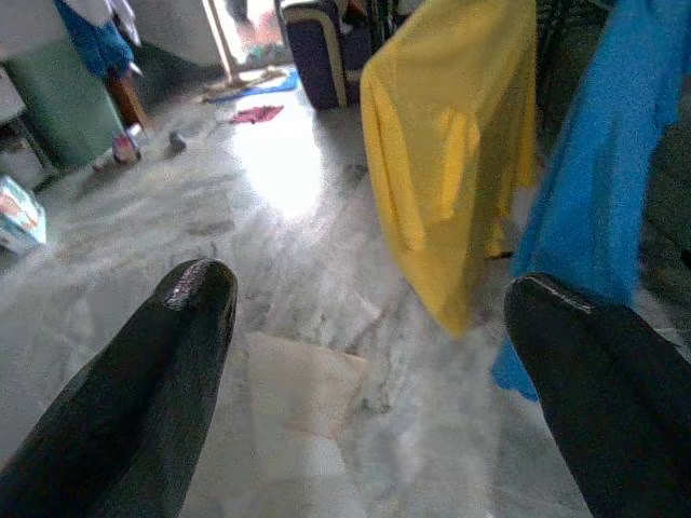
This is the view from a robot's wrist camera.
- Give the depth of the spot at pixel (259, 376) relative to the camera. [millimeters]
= 1000
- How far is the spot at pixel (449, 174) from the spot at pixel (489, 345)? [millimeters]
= 566
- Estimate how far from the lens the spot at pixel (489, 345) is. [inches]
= 37.8
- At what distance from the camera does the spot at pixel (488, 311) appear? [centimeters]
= 103.1
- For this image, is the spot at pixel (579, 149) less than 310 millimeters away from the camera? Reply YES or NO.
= NO
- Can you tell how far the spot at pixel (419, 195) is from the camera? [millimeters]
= 487
